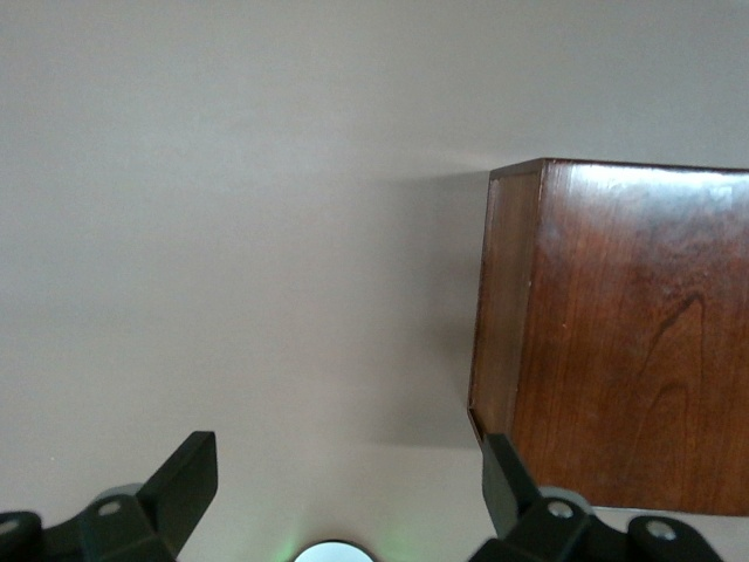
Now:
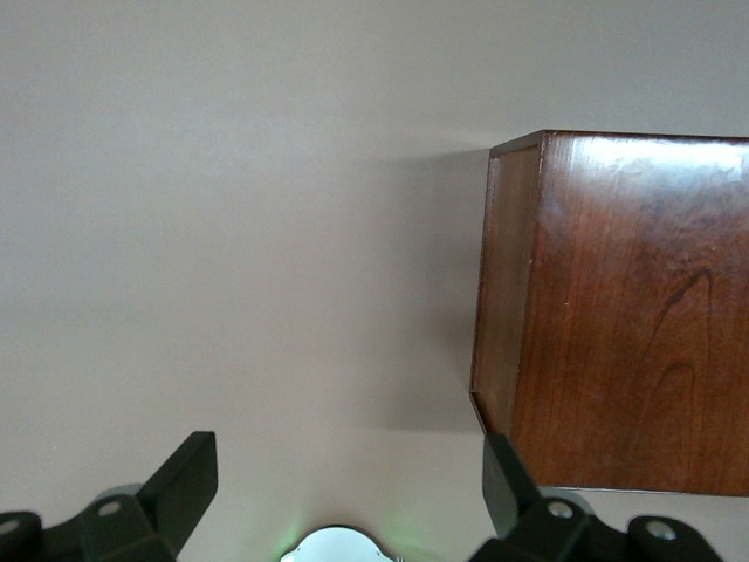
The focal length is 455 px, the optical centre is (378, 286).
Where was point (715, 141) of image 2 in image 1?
[707, 171]
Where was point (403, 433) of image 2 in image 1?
[401, 449]
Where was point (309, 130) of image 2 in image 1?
[314, 150]
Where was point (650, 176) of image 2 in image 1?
[645, 203]
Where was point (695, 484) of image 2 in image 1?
[689, 503]
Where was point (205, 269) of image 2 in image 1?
[208, 283]
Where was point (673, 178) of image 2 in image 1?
[667, 206]
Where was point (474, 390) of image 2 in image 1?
[472, 407]
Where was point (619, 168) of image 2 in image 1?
[616, 195]
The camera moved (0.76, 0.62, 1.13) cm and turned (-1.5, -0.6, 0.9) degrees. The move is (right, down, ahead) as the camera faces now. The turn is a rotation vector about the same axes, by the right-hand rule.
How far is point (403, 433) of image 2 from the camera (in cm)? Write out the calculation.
Match in image 1: (401, 449)
Lens distortion: small
Without the rotation = (401, 449) rotated by (1.5, 0.6, -0.9) degrees = (408, 435)
Shift in x = 408 − 403 = 5 px, too small to triangulate
Depth by eye ≈ 67.6 cm
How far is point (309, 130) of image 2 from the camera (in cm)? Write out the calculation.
Match in image 1: (314, 150)
Lens distortion: small
Without the rotation = (314, 150) rotated by (1.5, 0.6, -0.9) degrees = (316, 138)
Shift in y = 138 − 130 = 8 px, too small to triangulate
Depth by eye ≈ 59.1 cm
